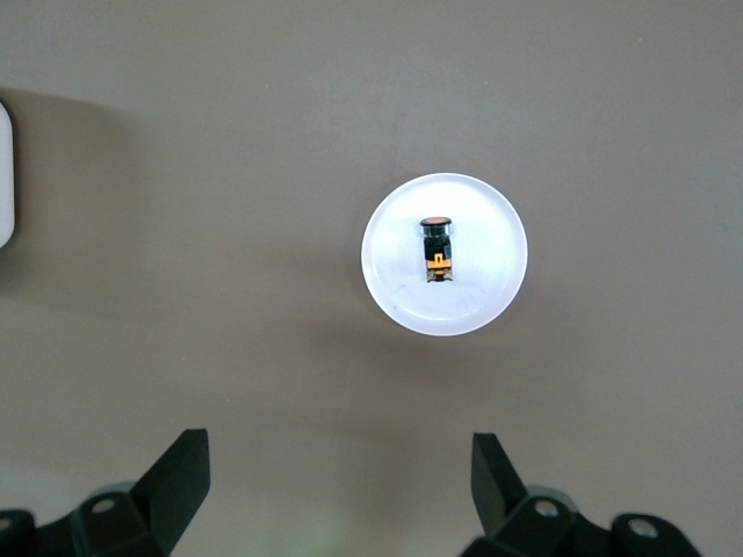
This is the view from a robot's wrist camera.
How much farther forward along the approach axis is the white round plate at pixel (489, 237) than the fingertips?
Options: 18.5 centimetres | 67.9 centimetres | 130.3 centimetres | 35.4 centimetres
35.4 centimetres

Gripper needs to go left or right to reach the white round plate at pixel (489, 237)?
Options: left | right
right

